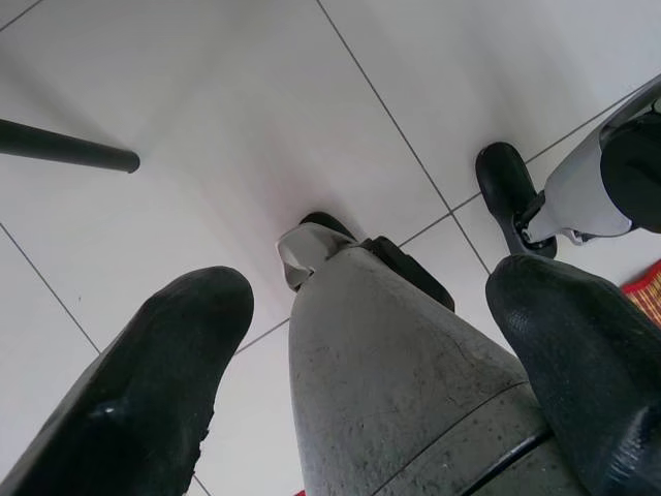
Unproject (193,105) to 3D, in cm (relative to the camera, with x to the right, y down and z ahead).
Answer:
(-20.0, -19.8, 58.7)

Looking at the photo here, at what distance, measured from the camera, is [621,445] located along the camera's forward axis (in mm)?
61

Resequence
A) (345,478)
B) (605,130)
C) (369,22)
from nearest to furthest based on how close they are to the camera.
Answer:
(345,478), (605,130), (369,22)

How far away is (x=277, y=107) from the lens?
593 mm

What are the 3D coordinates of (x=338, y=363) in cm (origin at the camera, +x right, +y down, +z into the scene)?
(0.1, 3.7, 13.5)

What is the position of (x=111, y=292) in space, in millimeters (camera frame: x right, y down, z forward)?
(-338, 68, 628)

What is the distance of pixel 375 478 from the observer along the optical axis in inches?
3.77

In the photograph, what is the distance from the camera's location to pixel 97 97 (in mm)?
582

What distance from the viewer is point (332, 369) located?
0.441 feet

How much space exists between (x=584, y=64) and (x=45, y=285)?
2.787 feet

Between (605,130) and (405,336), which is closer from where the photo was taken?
(405,336)

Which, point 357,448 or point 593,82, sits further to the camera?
point 593,82

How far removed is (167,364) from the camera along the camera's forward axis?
0.068 metres

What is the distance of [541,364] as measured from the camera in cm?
8.0

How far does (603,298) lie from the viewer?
0.232 feet

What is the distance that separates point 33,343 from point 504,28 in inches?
32.84

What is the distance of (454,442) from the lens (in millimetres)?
90

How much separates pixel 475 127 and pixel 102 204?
551 mm

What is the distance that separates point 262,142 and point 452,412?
554 millimetres

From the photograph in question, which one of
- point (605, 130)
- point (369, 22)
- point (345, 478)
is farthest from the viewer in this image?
point (369, 22)

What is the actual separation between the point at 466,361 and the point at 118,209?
24.37 inches

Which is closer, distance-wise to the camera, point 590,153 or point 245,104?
point 590,153

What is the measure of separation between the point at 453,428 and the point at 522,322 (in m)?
0.028
